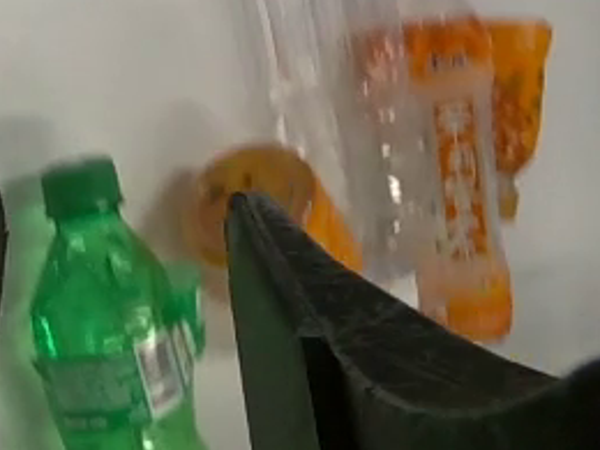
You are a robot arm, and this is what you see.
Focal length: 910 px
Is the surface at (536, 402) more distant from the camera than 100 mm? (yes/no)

No.

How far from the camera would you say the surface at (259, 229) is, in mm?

123

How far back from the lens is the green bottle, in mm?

341

